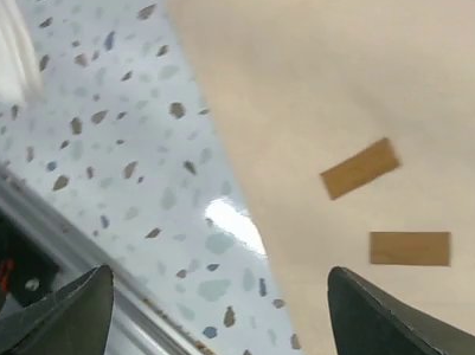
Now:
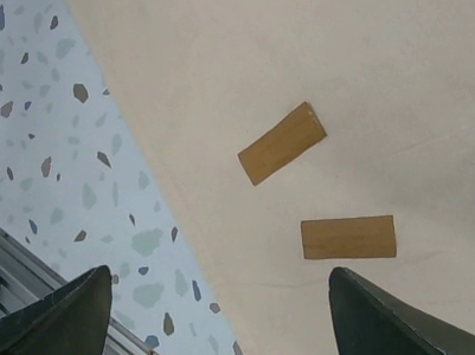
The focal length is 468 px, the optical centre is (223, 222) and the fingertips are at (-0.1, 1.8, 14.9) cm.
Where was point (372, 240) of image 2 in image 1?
[431, 251]
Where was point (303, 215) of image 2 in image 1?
[373, 228]
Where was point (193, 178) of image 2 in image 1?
[276, 190]
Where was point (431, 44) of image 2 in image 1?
out of view
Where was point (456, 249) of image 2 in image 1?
out of view
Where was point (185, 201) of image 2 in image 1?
[264, 209]
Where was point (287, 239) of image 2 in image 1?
[356, 246]
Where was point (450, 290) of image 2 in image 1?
out of view
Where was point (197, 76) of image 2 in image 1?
[291, 108]
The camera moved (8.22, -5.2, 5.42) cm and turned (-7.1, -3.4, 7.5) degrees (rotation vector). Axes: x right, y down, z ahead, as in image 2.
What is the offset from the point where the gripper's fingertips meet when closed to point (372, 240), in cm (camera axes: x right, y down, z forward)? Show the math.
Same point in image 1: (431, 251)
Lens distortion: small
Without the rotation = (431, 251) rotated by (7.1, 3.4, -7.5) degrees = (464, 163)
Shift in x = 464 - 372 = 92 px
Pixels from centre = 464 - 223 = 241 px
Depth = (focal length * move right - pixels from centre * move ahead) / shift = (468 * 8.22 - 241 * 5.42) / 92 = (3846.96 - 1306.22) / 92 = 2540.74 / 92 = 27.6 cm
Right of the camera = (x - centre x) * depth / focal length = (372 - 223) * 27.6 / 468 = 8.8 cm
Down from the camera = (y - centre y) * depth / focal length = (240 - 222) * 27.6 / 468 = 1.1 cm
Offset = (right, down, depth) - fingertips = (8.8, 1.1, 27.6) - (-0.1, 1.8, 14.9) = (8.9, -0.7, 12.7) cm
Would the fingertips close on that exact spot? no
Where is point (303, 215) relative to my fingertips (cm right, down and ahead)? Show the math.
Same point in image 1: (373, 228)
Lens distortion: small
Without the rotation = (373, 228) rotated by (7.1, 3.4, -7.5) degrees = (401, 147)
Shift in x = 401 - 303 = 98 px
Pixels from centre = 401 - 223 = 178 px
Depth = (focal length * move right - pixels from centre * move ahead) / shift = (468 * 8.22 - 178 * 5.42) / 98 = (3846.96 - 964.76) / 98 = 2882.2 / 98 = 29.4 cm
Right of the camera = (x - centre x) * depth / focal length = (303 - 223) * 29.4 / 468 = 5.0 cm
Down from the camera = (y - centre y) * depth / focal length = (215 - 222) * 29.4 / 468 = -0.4 cm
Offset = (right, down, depth) - fingertips = (5.0, -0.4, 29.4) - (-0.1, 1.8, 14.9) = (5.1, -2.2, 14.5) cm
Would the fingertips close on that exact spot? no
